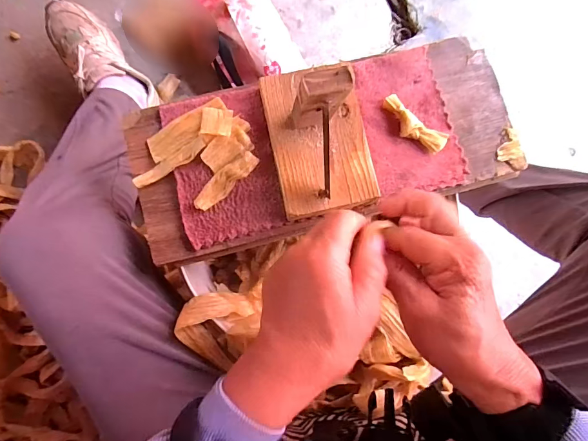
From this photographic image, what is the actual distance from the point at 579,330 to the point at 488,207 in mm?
234

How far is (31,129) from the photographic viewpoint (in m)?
0.687

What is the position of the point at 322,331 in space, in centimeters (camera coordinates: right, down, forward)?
(1.6, 6.5, 21.9)

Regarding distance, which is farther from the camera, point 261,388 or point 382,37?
point 382,37

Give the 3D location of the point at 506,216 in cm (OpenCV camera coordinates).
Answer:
(28.6, -0.6, 50.2)

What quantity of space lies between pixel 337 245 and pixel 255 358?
0.283ft

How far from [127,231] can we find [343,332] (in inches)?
10.85

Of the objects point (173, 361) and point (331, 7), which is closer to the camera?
point (173, 361)

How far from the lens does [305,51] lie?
727 mm

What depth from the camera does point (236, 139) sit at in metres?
0.362

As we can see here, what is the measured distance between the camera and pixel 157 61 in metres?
0.713

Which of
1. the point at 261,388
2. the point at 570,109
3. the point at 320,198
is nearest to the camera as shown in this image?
the point at 261,388

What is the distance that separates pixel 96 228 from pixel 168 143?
0.107 meters

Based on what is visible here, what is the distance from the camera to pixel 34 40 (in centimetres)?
70.9

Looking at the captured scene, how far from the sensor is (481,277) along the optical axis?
230mm

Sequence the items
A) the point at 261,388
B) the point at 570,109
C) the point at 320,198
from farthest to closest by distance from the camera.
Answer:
the point at 570,109
the point at 320,198
the point at 261,388

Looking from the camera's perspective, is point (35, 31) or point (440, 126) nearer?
point (440, 126)

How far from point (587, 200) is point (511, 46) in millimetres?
522

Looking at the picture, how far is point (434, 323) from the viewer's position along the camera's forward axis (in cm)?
23.0

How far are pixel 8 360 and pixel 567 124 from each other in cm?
105.1

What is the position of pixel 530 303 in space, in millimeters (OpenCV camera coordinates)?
(255, 90, 402)

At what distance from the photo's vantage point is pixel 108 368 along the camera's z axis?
0.336 m

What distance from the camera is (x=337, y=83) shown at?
0.845 ft
